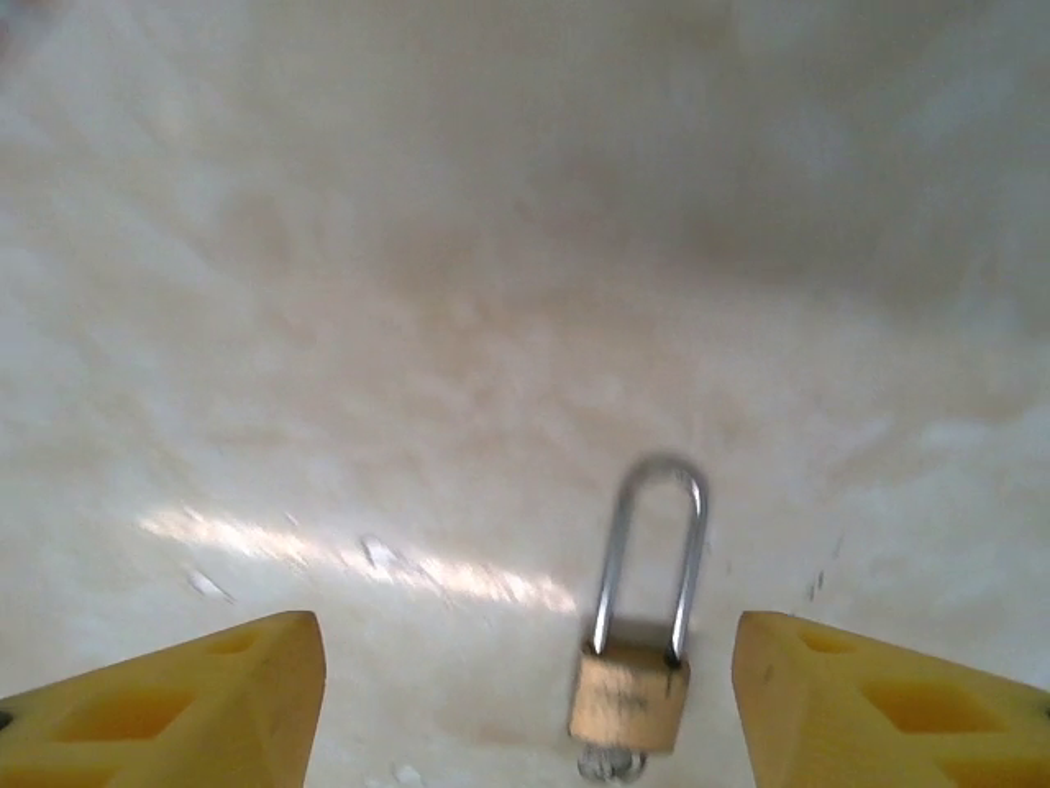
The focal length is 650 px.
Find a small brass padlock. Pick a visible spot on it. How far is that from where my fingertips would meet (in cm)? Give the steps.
Where the fingertips would meet: pixel (529, 644), depth: about 9.3 cm
Small brass padlock: pixel (632, 685), depth: about 17.0 cm
Ahead = object depth - fingertip depth = 17.0 - 9.3 = 7.7 cm
Right of the fingertips: about 2.8 cm
Down from the fingertips: about 4.0 cm
Straight-line distance = sqrt(ahead^2 + right^2 + down^2) = sqrt(7.7^2 + 2.8^2 + 4.0^2) = 9.1 cm
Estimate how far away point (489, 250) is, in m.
0.158
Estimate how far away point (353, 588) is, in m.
0.180
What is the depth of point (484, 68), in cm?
14.9
